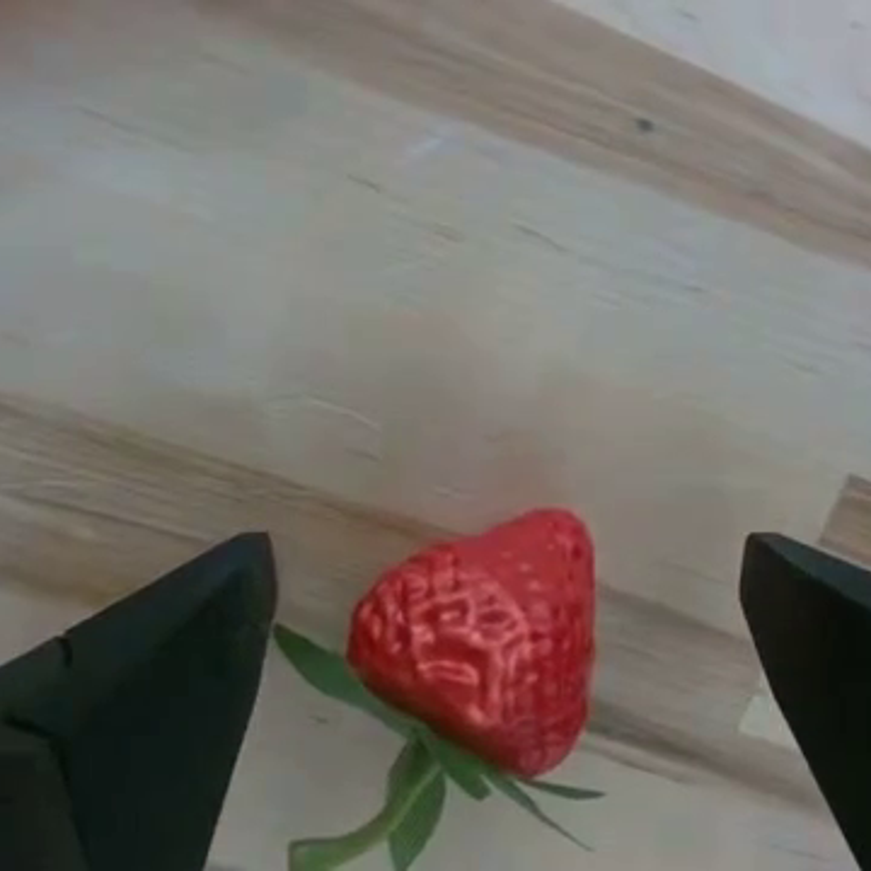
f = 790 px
### Tell me how far the end effector's fingertips are from the small red toy strawberry @ (480, 635). Reply in plain English.
approx 1.0 inches

